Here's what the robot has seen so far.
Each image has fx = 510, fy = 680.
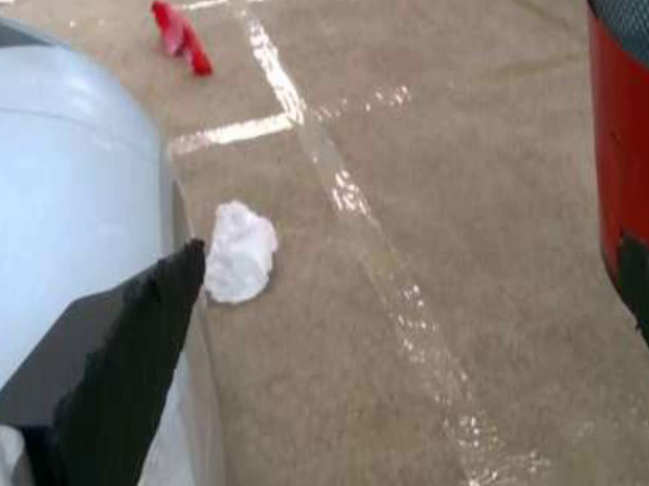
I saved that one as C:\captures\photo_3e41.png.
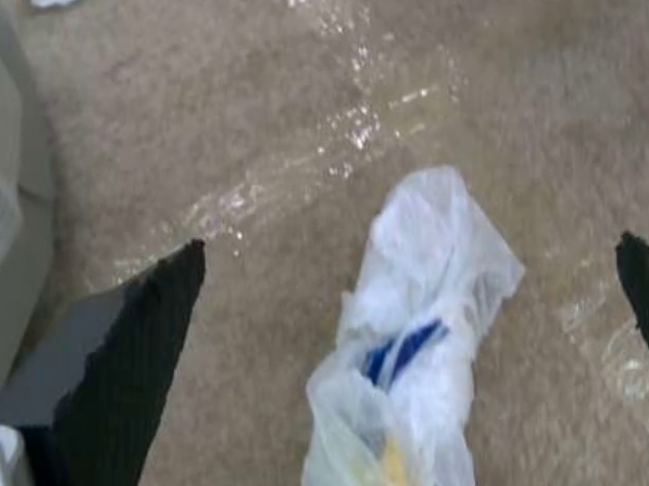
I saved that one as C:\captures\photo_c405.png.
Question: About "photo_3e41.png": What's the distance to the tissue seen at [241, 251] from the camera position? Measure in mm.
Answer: 576 millimeters, roughly.

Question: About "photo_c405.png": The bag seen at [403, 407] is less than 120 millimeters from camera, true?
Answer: Nope

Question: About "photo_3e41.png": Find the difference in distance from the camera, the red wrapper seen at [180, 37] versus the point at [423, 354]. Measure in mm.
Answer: Roughly 561 millimeters farther from the camera.

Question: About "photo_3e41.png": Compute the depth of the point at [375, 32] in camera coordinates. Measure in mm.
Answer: 1097 millimeters, roughly.

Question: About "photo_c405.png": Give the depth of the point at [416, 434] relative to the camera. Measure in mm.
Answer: Its depth is about 168 millimeters.

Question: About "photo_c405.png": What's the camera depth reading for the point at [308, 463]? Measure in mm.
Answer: It's 173 millimeters away.

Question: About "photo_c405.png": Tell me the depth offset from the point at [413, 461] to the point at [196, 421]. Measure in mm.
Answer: My estimate is 76 millimeters.

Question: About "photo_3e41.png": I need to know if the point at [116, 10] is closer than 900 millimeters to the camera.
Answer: Nope

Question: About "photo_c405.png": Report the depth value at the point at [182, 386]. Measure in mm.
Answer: The depth is 248 millimeters.

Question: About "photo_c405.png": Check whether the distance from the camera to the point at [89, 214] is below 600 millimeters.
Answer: Yep

